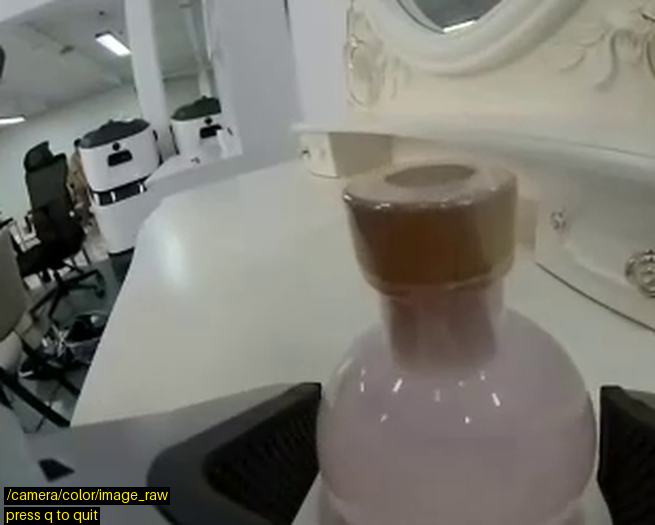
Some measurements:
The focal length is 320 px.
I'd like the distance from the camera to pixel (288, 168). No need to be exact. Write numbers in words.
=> sixty-nine centimetres
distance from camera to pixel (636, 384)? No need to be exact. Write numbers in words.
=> nine centimetres
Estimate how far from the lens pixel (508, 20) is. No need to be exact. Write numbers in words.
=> twenty-one centimetres
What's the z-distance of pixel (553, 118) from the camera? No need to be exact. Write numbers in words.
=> twenty-two centimetres
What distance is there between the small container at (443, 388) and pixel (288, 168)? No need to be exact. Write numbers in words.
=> sixty-eight centimetres
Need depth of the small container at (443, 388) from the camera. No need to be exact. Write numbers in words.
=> six centimetres
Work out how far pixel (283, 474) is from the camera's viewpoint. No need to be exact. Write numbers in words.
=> eight centimetres
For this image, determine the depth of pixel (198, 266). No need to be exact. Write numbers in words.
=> thirty-four centimetres
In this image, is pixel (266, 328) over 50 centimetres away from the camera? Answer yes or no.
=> no
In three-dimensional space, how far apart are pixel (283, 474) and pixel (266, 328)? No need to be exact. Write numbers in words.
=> fifteen centimetres
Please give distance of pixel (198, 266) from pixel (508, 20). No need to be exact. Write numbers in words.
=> thirty-nine centimetres
